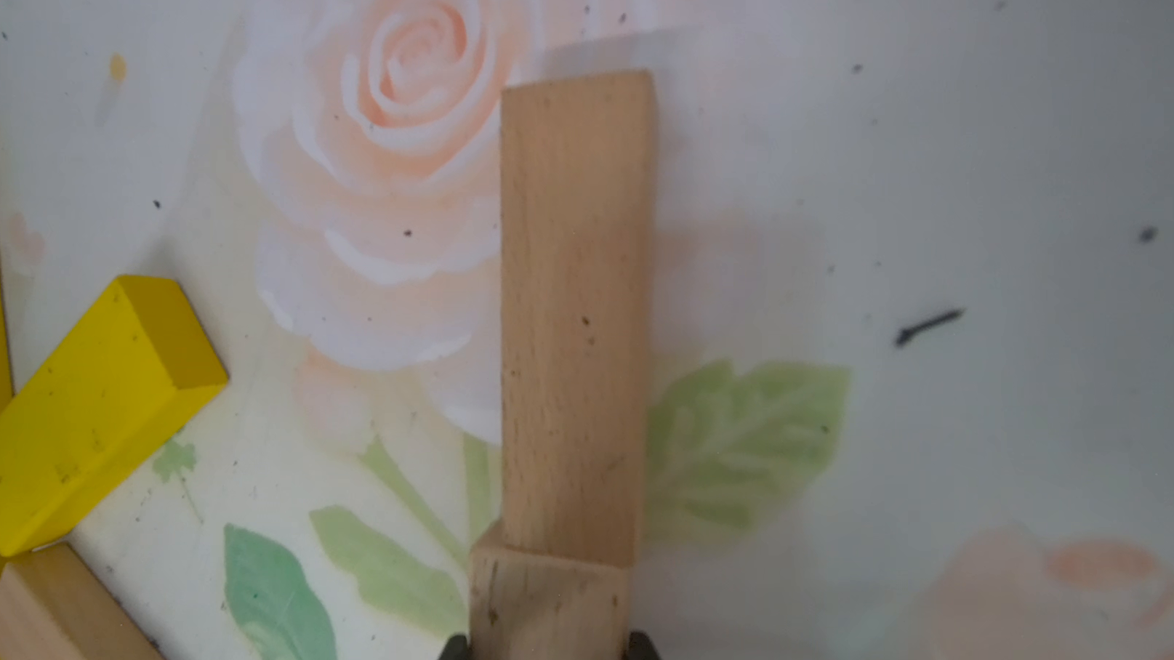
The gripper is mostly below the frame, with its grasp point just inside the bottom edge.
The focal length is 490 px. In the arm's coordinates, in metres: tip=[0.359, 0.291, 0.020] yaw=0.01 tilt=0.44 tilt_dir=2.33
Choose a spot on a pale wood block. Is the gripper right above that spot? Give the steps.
Pale wood block: pixel (548, 627)
Going straight down, the gripper lands at: (549, 651)
Gap right in the picture ≈ 0.002 m
Gap up in the picture ≈ 0.011 m
Picture right, in the arm's axes = (cos(yaw), sin(yaw)) = (cos(0.01), sin(0.01)) = (1.000, 0.010)
Picture up, in the arm's axes = (-sin(yaw), cos(yaw)) = (-0.010, 1.000)
Move = gap right × picture right + gap up × picture up = 0.002 × (1.000, 0.010) + 0.011 × (-0.010, 1.000) = (0.002, 0.011) m
New position = tip + move = (0.359, 0.291) + (0.002, 0.011) = (0.361, 0.302) m
Distance to move = √(0.002² + 0.011²) = 0.011 m
Lined up (within 0.02 m)? 0.011 < 0.02, so yes
